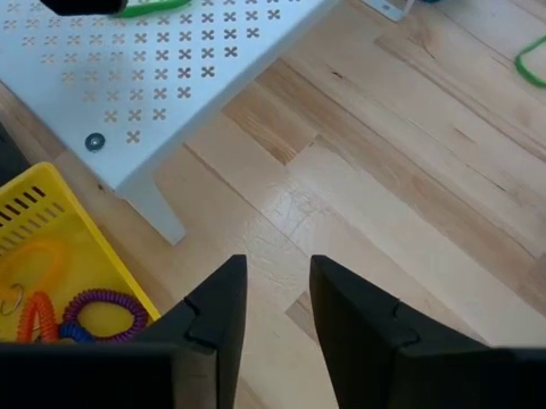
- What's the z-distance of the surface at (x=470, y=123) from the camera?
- Approximately 34.0 cm
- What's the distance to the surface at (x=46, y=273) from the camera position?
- Approximately 27.1 cm
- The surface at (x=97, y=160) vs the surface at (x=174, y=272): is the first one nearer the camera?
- Yes
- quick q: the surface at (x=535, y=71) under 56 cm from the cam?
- Yes
